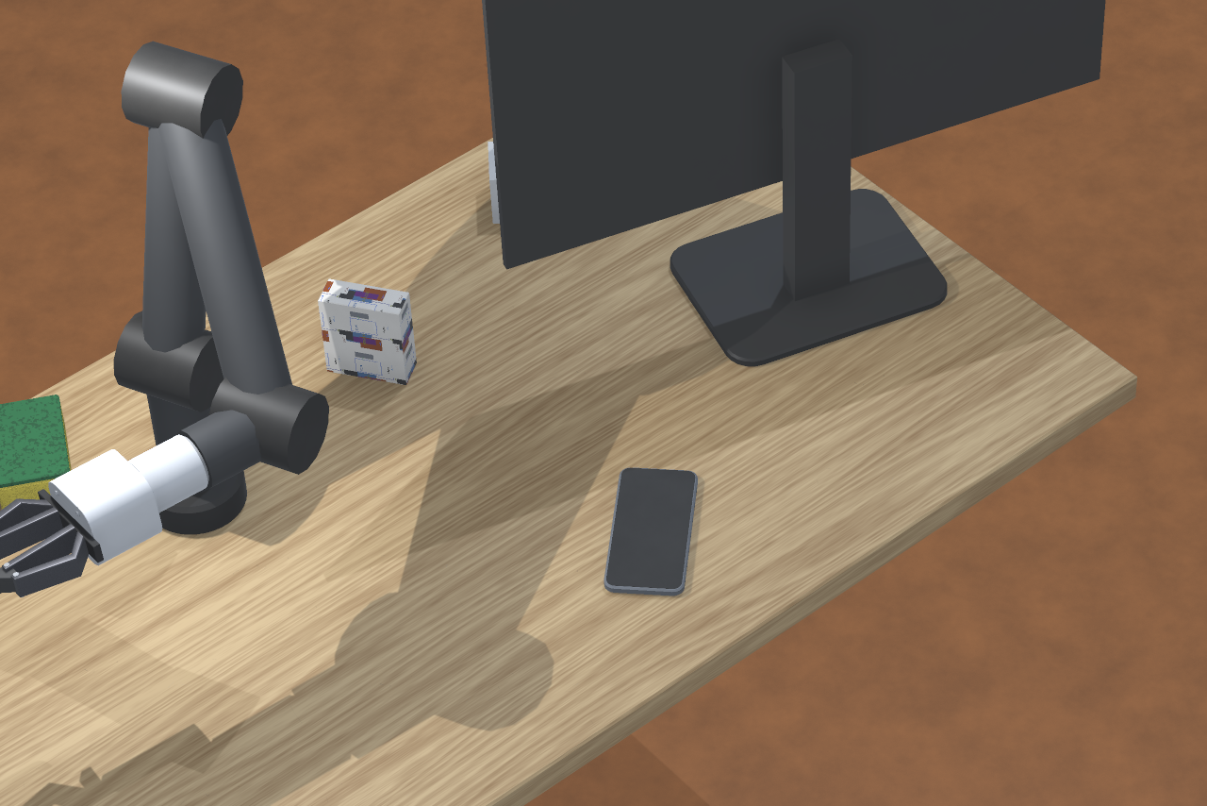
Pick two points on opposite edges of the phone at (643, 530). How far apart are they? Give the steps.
Real size ≈ 6.8 cm
Edges: (612, 526), (690, 536)
Size in the image = √((690 − 612)² + (536 − 526)²) = 79 px
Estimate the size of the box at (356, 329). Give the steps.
Real size ≈ 8.4 cm
Edges: (320, 324), (413, 339)
Size in the image = √((413 − 320)² + (339 − 324)²) = 94 px
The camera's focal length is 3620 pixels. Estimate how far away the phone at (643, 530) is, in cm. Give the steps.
Distance from the camera = focal length × real size ÷ size in the image = 3620 × 6.8 ÷ 79 = 311.6 cm
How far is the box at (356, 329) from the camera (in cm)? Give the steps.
Distance from the camera = focal length × real size ÷ size in the image = 3620 × 8.4 ÷ 94 = 323.5 cm
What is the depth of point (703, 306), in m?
3.294
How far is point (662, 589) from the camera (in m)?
3.056
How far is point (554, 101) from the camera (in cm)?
304.7
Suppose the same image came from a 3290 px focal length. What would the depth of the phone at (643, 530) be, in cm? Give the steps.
Distance from the camera = focal length × real size ÷ size in the image = 3290 × 6.8 ÷ 79 = 283.2 cm
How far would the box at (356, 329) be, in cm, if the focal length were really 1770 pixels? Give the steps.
Distance from the camera = focal length × real size ÷ size in the image = 1770 × 8.4 ÷ 94 = 158.2 cm
